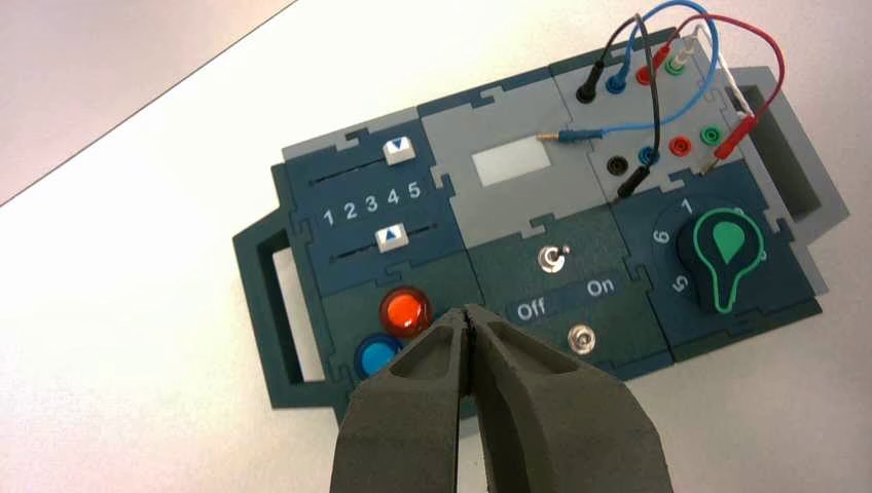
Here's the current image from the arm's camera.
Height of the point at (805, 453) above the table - 0.0 cm
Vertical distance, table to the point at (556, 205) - 8.7 cm
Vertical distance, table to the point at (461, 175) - 8.7 cm
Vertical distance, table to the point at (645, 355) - 8.7 cm
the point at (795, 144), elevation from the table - 8.7 cm
